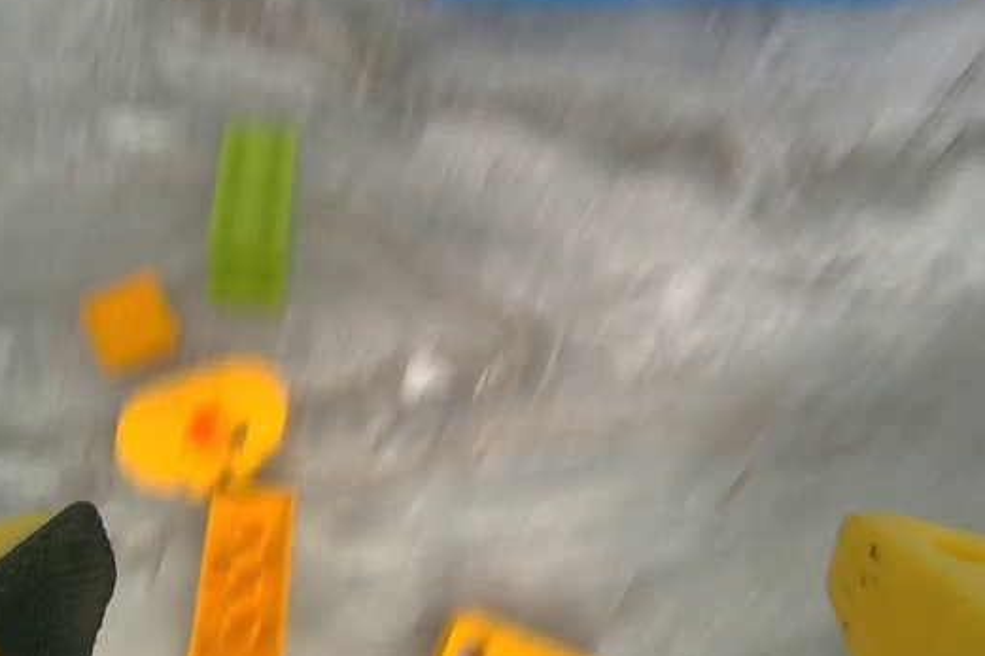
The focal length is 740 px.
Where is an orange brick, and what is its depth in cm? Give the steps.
Location: (129, 320)
Edges: (113, 283), (147, 363)
Apparent size = √((147 - 113)² + (363 - 283)²) = 87 px
Real size ≈ 3.7 cm
Depth = focal length · real size / apparent size = 740 · 3.7 / 87 = 31.5 cm
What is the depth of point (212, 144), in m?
0.354
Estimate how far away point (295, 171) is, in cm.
32.9
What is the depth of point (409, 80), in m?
0.380
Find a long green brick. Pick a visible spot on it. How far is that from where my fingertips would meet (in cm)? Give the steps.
Where the fingertips would meet: pixel (462, 554), depth ≈ 9.3 cm
Long green brick: pixel (250, 235), depth ≈ 30.9 cm
Forward = object depth - fingertip depth = 30.9 - 9.3 = 21.6 cm
Right of the fingertips ≈ -8.5 cm
Down from the fingertips ≈ -5.2 cm
Total distance = √(forward² + right² + down²) = √(21.6² + (-8.5)² + (-5.2)²) = 23.8 cm
